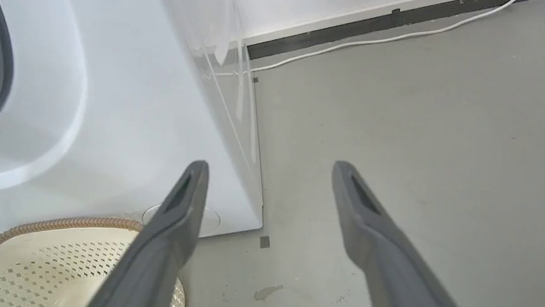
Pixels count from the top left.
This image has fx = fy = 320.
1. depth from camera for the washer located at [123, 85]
27.5cm
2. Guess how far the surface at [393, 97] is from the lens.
68.2cm
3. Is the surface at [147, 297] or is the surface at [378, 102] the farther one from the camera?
the surface at [378, 102]
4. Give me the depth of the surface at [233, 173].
38.7cm
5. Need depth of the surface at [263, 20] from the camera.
79.4cm
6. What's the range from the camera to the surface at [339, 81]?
75.1cm
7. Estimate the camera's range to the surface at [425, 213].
50.6cm
